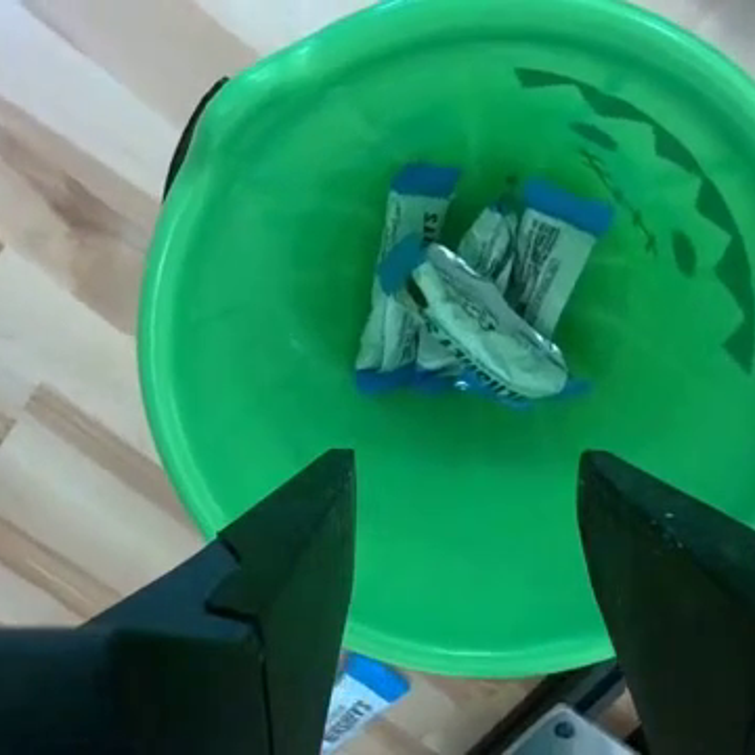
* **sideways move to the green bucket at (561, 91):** 0.026 m right.
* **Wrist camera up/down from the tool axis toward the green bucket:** Up.
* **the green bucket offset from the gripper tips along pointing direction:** 0.095 m.
